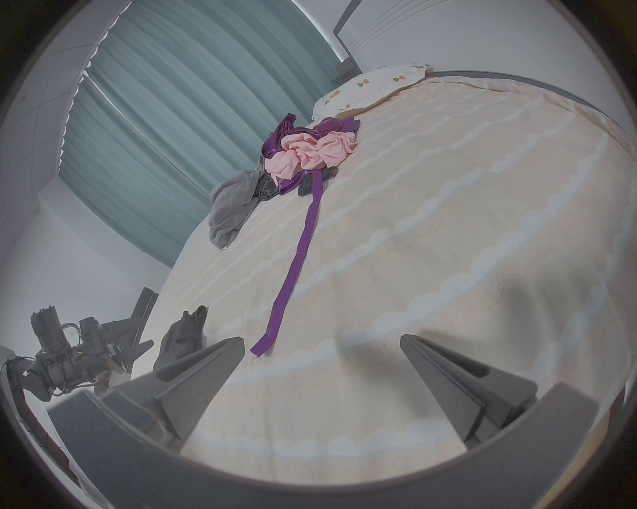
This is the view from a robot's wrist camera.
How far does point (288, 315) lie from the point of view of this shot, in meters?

0.177 m

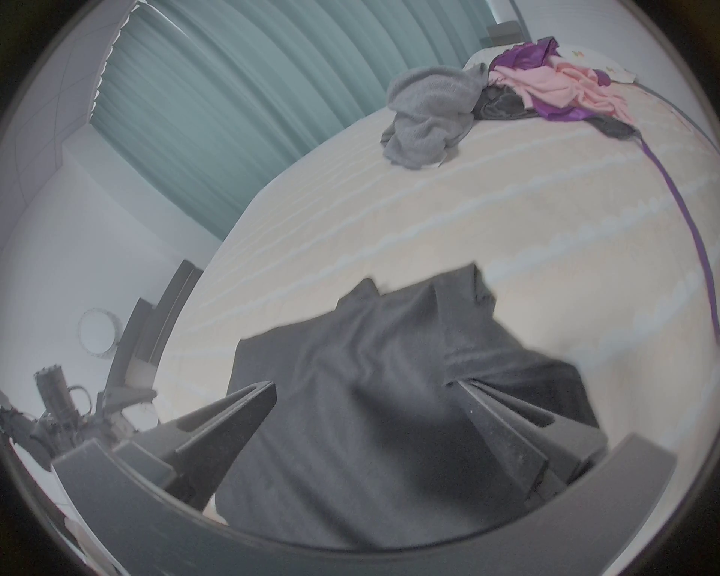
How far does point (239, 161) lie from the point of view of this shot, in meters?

1.335 m

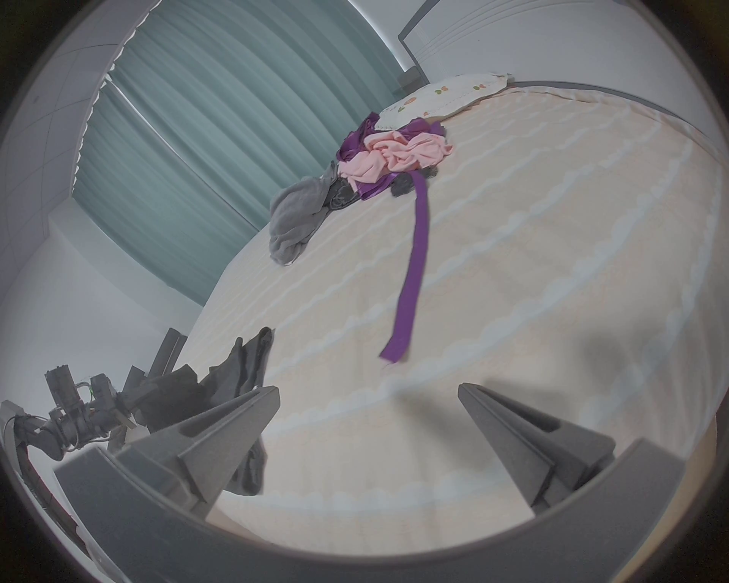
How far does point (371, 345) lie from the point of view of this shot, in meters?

0.171 m

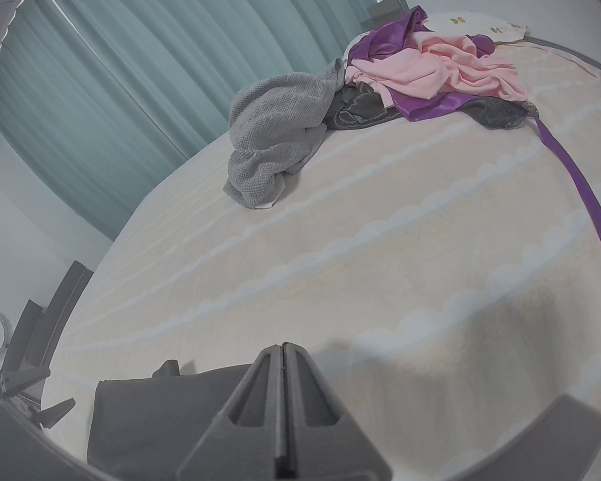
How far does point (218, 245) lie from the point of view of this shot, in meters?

0.242 m

